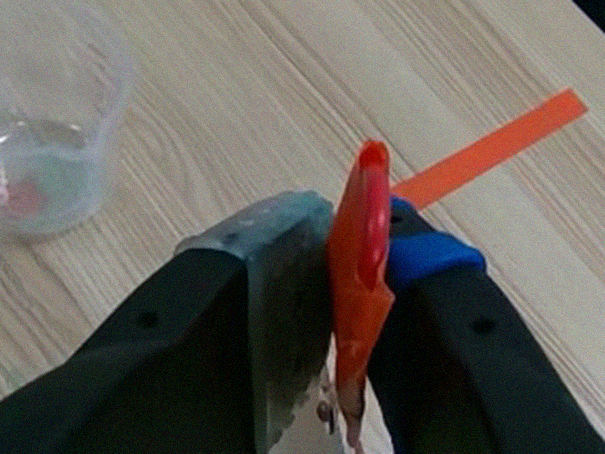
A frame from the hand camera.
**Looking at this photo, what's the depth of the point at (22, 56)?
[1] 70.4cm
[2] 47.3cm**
2

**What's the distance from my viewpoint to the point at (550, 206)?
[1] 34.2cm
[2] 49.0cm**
2

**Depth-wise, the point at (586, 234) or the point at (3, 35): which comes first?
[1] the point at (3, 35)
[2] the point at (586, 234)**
1

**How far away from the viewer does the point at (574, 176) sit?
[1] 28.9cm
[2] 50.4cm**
2

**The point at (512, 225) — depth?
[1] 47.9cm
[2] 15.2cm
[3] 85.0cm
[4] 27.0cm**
1

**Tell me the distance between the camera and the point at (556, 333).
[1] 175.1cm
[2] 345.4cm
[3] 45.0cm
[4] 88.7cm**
3

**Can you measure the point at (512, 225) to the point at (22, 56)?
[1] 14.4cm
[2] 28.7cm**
2

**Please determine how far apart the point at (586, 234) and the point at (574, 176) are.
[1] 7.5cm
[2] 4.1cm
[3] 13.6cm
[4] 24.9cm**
2

